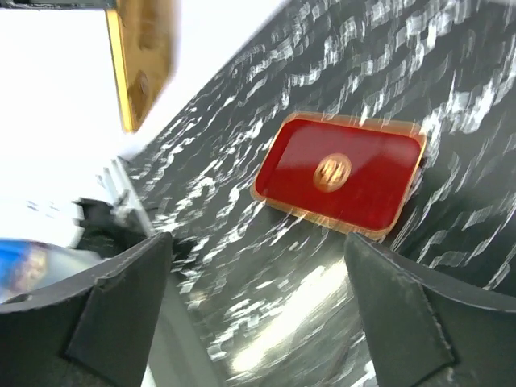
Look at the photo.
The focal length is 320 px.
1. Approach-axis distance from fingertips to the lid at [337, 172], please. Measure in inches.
roughly 10.4 in
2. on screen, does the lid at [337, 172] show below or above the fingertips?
above
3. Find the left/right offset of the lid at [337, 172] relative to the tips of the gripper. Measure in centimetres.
right: 12.1 cm
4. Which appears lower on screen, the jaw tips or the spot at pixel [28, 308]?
the spot at pixel [28, 308]
